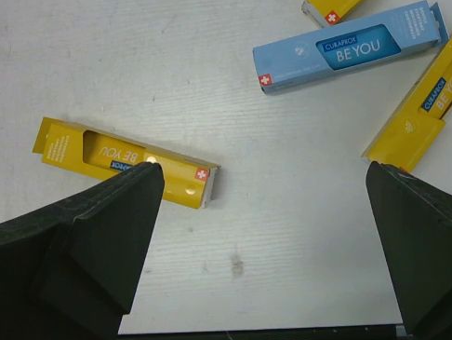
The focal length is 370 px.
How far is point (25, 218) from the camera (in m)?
0.09
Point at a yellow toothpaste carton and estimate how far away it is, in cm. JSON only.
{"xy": [414, 125], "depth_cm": 30.1}
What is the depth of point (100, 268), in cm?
9.8
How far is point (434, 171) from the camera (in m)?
0.33
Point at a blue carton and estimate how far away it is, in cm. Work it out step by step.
Location: (390, 34)
Edges: (257, 71), (443, 20)
Size in the image = √((443 − 257)² + (71 − 20)²) = 193 px
Actual size ≈ 17.1 cm
Depth = focal length × actual size ÷ size in the image = 370 × 17.1 ÷ 193 = 32.8 cm
